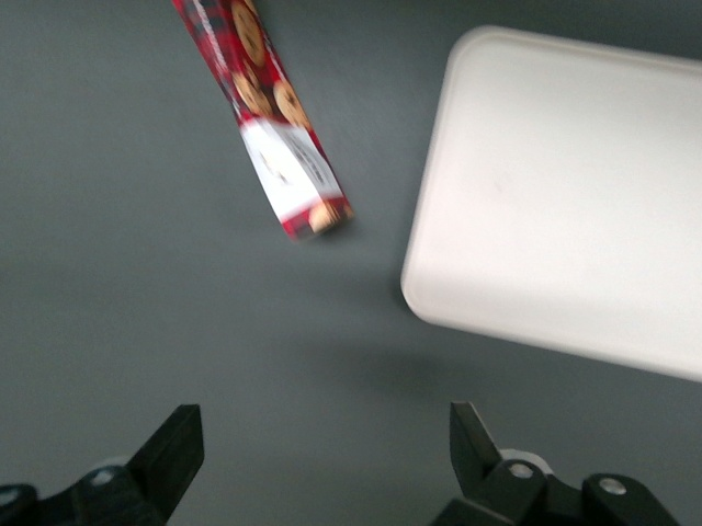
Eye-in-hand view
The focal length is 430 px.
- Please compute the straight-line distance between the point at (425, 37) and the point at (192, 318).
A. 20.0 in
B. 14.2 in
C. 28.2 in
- B. 14.2 in
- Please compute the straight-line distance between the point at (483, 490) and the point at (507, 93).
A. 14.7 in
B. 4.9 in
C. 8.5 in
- A. 14.7 in
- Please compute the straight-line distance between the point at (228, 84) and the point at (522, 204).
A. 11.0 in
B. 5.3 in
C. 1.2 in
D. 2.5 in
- A. 11.0 in
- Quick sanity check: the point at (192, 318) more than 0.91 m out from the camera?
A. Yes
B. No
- B. No
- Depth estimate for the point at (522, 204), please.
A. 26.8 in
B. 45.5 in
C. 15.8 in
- C. 15.8 in
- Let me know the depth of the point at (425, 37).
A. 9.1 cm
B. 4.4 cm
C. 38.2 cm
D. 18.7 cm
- C. 38.2 cm
